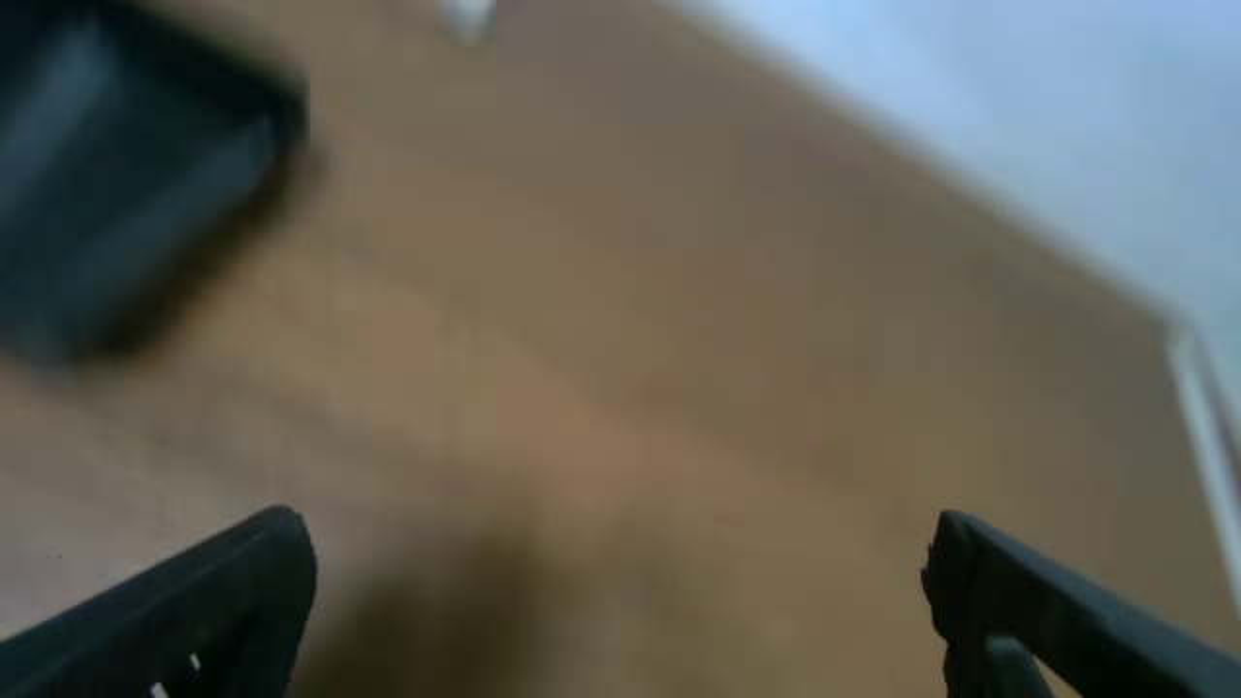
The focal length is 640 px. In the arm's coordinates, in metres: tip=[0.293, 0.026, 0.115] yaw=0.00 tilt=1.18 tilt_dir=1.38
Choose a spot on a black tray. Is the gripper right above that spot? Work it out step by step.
Black tray: pixel (152, 125)
Going straight down, the gripper lands at: (439, 674)
Error right in the image ≈ -0.145 m
Error up in the image ≈ 0.171 m
Image right, in the arm's axes = (cos(yaw), sin(yaw)) = (cos(0.00), sin(0.00)) = (1.000, 0.000)
Image up, in the arm's axes = (-sin(yaw), cos(yaw)) = (0.000, 1.000)
Move = error right × image right + error up × image up = -0.145 × (1.000, 0.000) + 0.171 × (0.000, 1.000) = (-0.145, 0.171) m
Target = tip + move = (0.293, 0.026) + (-0.145, 0.171) = (0.148, 0.197) m
Distance to move = √((-0.145)² + 0.171²) = 0.224 m
Lined up (within 0.02 m)? 0.224 ≥ 0.02, so no
